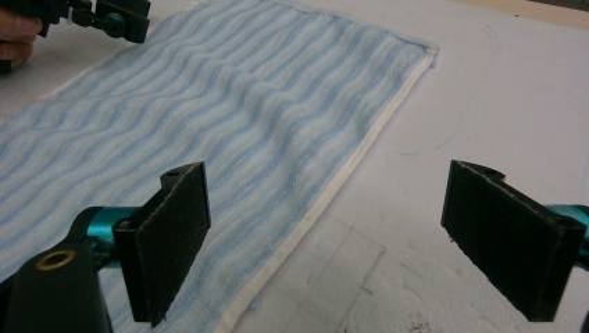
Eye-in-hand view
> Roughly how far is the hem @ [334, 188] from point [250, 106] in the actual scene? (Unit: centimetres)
9.4
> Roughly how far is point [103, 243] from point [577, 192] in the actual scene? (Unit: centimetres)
22.1
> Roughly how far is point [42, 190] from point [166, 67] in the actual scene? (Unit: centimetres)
13.7
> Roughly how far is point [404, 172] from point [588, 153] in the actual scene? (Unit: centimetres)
10.8
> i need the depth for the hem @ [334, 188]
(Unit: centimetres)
18.0
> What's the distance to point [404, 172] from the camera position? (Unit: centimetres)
18.1
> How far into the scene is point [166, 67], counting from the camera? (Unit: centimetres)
26.8
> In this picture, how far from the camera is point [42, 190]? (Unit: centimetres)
19.7
